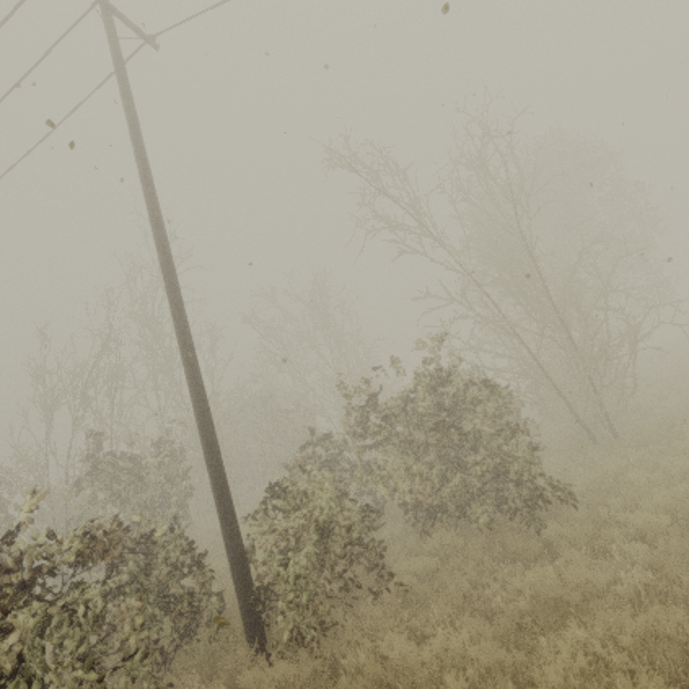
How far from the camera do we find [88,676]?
16.2 ft

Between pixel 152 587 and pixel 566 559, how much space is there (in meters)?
6.02

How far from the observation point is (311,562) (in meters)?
7.86

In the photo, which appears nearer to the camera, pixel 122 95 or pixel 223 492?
pixel 223 492

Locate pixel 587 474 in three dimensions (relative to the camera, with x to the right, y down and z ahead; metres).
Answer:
(5.06, 2.67, 12.48)

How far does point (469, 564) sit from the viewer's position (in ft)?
29.1

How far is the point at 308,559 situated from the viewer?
8.11m

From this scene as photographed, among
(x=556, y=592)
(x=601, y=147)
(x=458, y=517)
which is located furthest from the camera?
(x=601, y=147)

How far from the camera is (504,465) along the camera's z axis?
10.5m

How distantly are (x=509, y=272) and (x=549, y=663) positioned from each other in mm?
12221

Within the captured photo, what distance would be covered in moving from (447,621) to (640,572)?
94.0 inches

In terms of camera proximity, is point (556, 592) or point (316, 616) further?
point (316, 616)

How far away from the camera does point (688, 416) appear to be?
49.7 feet

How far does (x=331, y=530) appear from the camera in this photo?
347 inches

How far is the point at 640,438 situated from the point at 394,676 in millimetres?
10536

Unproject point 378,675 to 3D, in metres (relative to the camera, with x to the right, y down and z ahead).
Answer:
(0.29, 3.46, 6.18)

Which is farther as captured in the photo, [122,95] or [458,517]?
[458,517]

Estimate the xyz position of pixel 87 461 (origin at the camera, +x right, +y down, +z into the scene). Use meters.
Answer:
(-7.63, 3.39, 15.01)

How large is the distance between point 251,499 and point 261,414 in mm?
3906

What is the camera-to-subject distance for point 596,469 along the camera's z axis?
11.5 m

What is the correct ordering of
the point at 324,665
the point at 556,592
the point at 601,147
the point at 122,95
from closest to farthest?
the point at 556,592 < the point at 324,665 < the point at 122,95 < the point at 601,147

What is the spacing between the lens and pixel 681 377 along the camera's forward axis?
22.2 m

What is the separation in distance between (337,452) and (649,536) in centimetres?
733
